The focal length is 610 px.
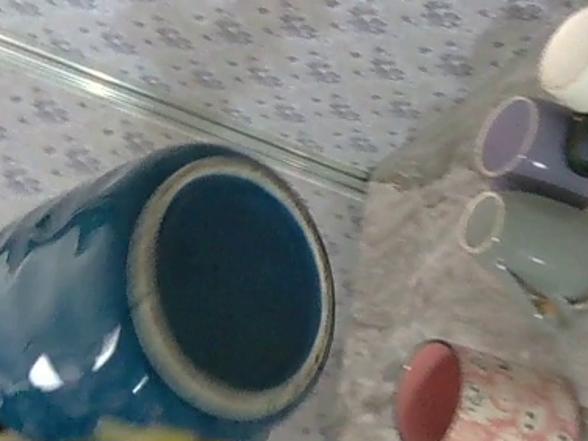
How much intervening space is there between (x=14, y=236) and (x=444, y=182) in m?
0.65

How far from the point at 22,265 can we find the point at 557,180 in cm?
44.6

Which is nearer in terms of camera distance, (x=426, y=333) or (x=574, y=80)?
(x=574, y=80)

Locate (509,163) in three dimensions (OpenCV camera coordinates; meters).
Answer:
(0.178, -0.047, 0.503)

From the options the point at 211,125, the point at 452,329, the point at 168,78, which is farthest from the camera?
the point at 211,125

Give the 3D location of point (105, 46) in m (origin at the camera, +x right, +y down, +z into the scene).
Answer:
(-0.261, -0.241, 0.857)

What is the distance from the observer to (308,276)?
7.06 inches

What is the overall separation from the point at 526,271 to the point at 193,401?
38.1cm

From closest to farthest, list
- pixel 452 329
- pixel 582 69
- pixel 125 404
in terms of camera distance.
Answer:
pixel 125 404 → pixel 582 69 → pixel 452 329

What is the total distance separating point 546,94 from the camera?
2.081ft

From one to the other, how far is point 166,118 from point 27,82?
20.0cm

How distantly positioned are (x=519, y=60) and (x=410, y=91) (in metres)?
0.16

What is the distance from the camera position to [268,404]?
162mm

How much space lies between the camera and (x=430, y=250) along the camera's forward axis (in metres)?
0.74

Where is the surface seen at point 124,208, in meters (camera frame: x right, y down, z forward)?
(-0.042, -0.003, 0.151)

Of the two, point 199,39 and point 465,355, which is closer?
point 465,355

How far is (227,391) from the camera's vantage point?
154 mm

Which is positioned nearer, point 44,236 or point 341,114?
point 44,236

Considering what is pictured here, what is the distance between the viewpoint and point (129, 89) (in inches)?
36.21

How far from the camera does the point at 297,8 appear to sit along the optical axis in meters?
0.73

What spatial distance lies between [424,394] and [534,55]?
41.2cm

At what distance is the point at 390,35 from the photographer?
0.74 meters

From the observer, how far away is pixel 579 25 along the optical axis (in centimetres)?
44.8
